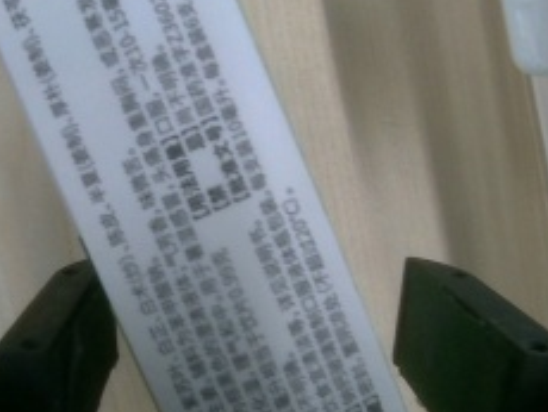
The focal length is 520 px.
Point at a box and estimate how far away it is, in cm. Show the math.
Location: (182, 186)
Endpoints: (109, 302), (320, 208)
Size in pixels = sqrt((320 - 109)**2 + (302 - 208)**2) = 231 px
Actual size ~ 2.6 cm
Distance = focal length * actual size / size in pixels = 520 * 2.6 / 231 = 5.9 cm
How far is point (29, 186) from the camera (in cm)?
14.9
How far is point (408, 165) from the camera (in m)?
0.16
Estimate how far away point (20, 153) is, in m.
0.15
